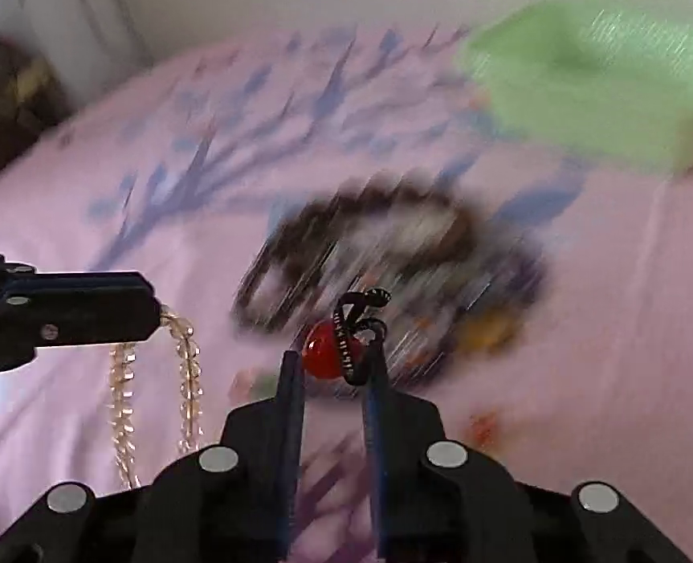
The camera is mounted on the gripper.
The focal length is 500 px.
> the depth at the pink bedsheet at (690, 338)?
17.1 cm.
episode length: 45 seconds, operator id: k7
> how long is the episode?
the episode is 45 seconds long.
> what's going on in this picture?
a black gripper is holding a red bead with a black cord above a pink patterned cloth, with a blurry pile of beaded jewelry and a green container behind it and another black gripper holding a string of shiny beads on the left.
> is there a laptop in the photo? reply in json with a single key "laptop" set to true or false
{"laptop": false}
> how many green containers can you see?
just one
